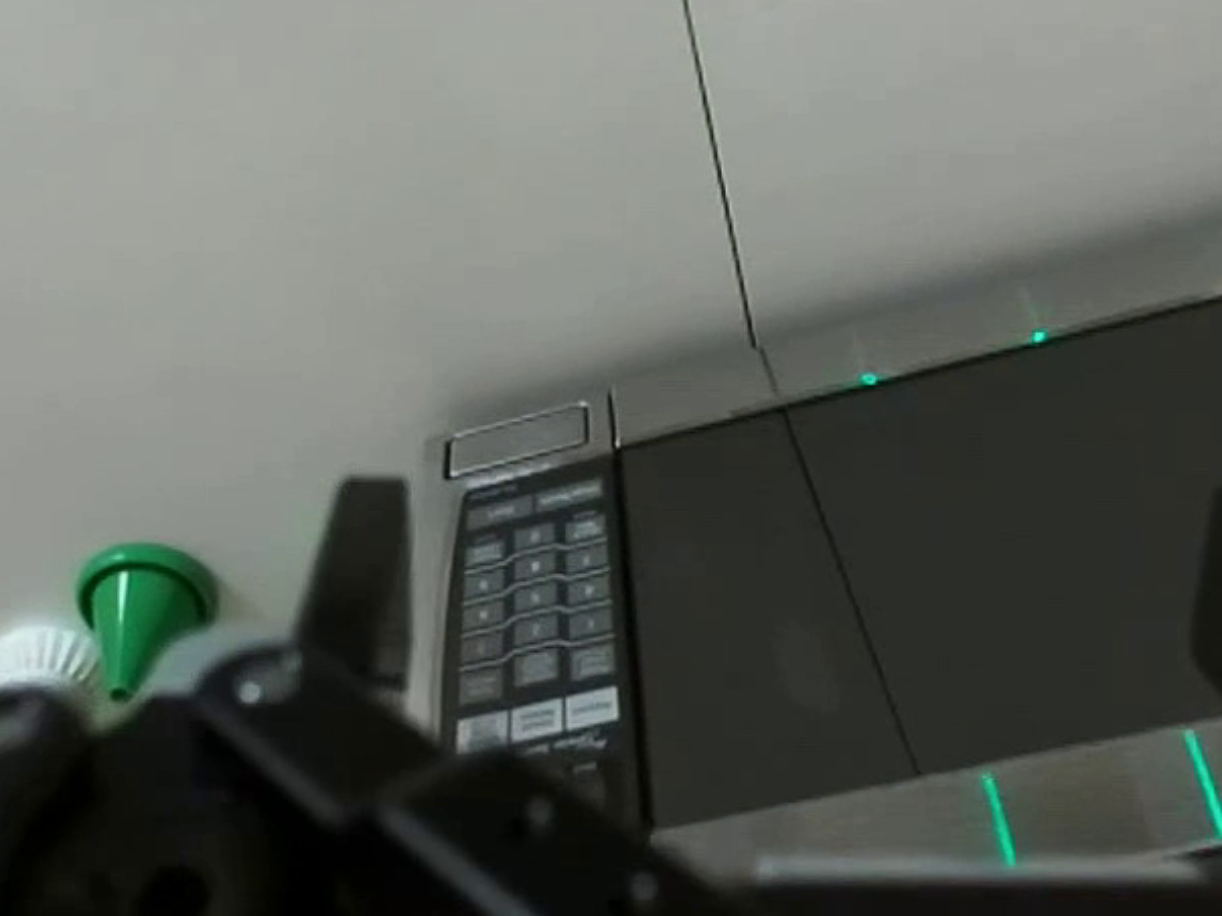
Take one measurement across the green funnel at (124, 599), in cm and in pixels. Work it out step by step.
True size ≈ 5.7 cm
Opposite edges: (88, 562), (167, 643)
Apparent size = √((167 - 88)² + (643 - 562)²) = 113 px
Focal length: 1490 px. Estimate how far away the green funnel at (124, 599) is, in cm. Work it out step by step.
Distance = focal length · true size / apparent size = 1490 · 5.7 / 113 = 75.2 cm
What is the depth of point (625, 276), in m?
0.65
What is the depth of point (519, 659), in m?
0.54
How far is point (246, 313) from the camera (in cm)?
65.9
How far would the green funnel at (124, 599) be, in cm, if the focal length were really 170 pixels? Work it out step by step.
Distance = focal length · true size / apparent size = 170 · 5.7 / 113 = 8.6 cm
